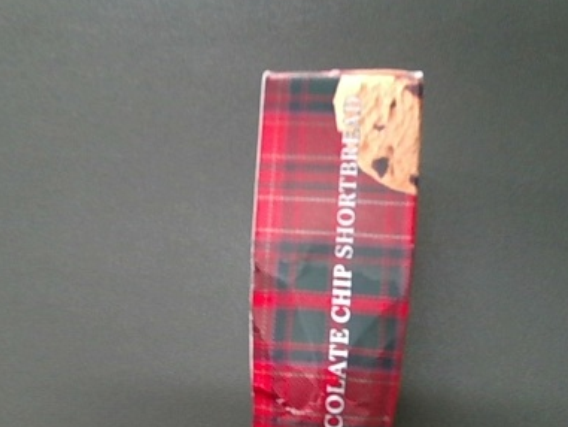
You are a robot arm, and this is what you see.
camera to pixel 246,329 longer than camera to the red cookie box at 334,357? yes
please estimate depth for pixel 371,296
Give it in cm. 12.6 centimetres
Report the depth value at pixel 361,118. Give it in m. 0.131 metres
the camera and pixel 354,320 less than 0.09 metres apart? no
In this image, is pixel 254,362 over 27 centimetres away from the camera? no
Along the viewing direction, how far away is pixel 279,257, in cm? 13.0 centimetres
